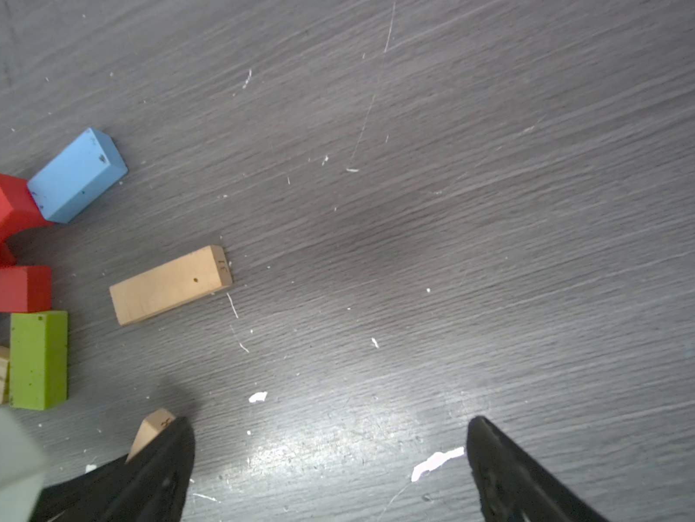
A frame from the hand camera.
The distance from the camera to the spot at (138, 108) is 0.196 meters.
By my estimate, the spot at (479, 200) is 0.164 meters from the camera.
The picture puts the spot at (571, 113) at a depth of 0.157 meters.
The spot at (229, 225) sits 0.186 meters from the camera.
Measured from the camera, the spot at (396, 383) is 0.171 meters away.
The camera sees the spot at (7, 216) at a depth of 0.176 meters.
